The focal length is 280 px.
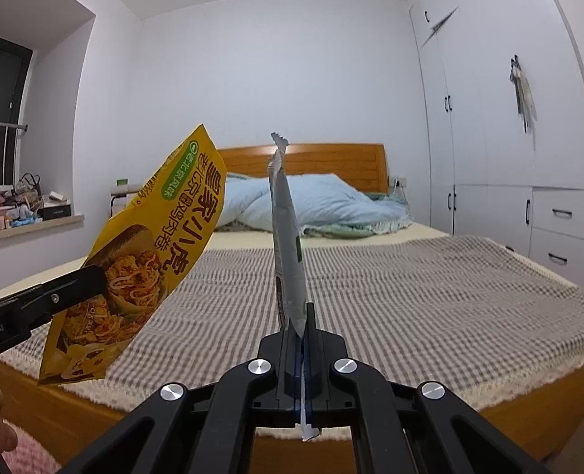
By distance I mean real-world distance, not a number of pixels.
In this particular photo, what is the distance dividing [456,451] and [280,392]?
2.10 inches

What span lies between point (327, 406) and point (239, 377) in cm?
2.8

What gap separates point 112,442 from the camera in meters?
0.044

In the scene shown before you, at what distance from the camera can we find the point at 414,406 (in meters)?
0.064

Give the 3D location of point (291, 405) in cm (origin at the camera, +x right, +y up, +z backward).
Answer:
(0.0, -4.8, -6.9)

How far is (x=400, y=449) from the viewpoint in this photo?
1.78 inches

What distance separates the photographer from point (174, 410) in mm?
59

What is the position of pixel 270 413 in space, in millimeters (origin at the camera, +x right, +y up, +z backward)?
(-6, -50, -68)

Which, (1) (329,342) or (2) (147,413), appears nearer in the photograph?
(2) (147,413)

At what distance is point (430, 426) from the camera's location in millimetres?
52

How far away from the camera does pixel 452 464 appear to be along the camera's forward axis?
38mm

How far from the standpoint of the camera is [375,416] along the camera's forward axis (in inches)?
2.27

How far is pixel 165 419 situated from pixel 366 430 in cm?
5.1

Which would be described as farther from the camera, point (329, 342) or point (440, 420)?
point (329, 342)

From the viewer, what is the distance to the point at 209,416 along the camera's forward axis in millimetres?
59

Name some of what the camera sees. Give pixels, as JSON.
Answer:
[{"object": "cluttered window sill", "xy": [10, 212]}, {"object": "bed", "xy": [395, 298]}, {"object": "blue quilt", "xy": [327, 203]}]

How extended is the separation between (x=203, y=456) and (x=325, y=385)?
0.044 m
